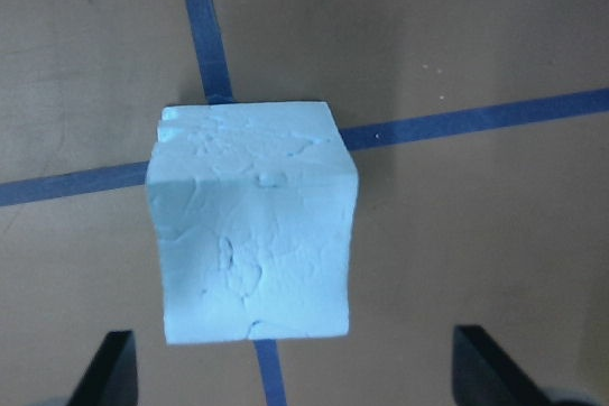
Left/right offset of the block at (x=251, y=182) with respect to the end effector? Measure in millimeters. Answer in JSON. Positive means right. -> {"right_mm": -12}
